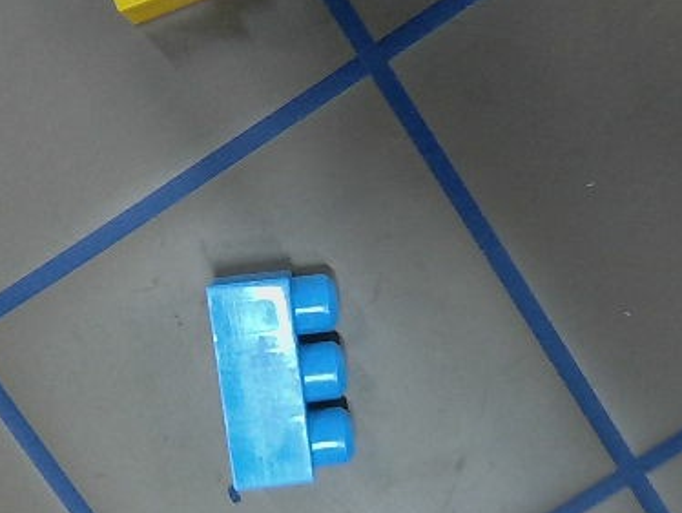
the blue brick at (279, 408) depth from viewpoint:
378 millimetres
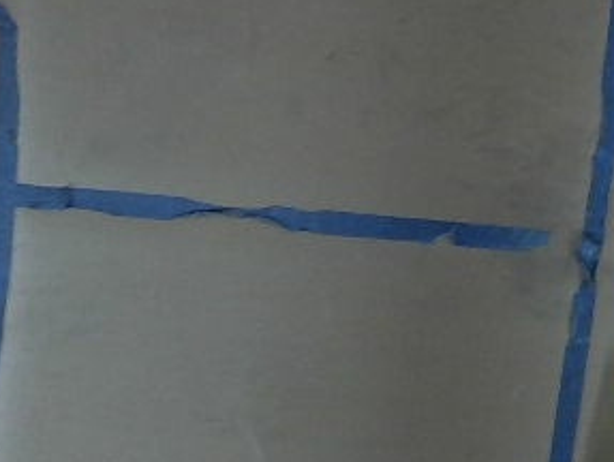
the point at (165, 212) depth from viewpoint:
403 millimetres
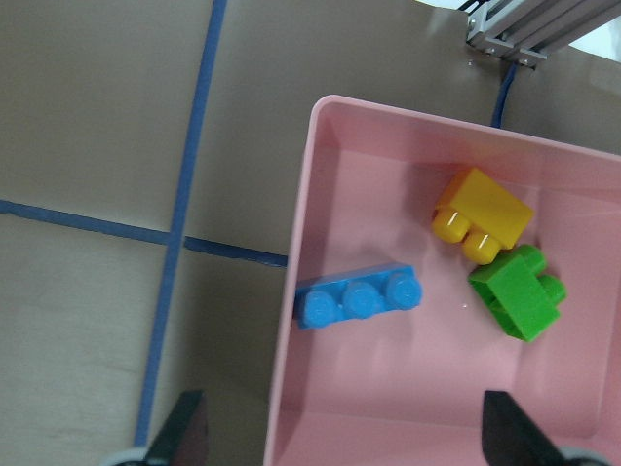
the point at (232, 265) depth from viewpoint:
364 millimetres
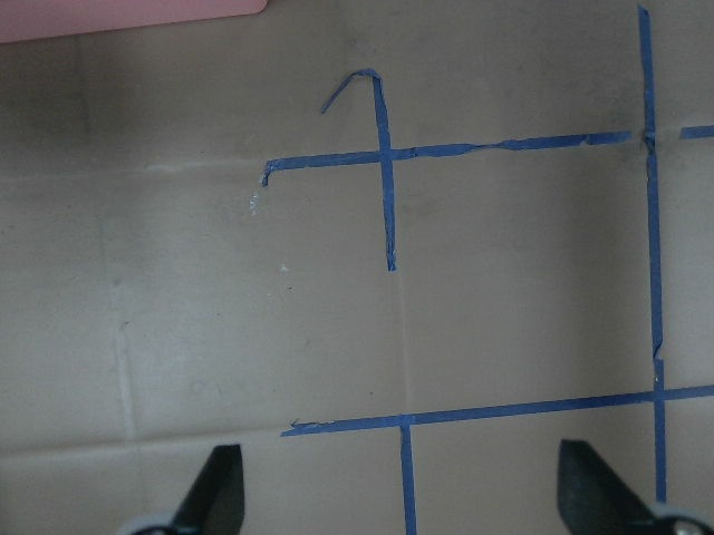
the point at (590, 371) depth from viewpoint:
482 millimetres
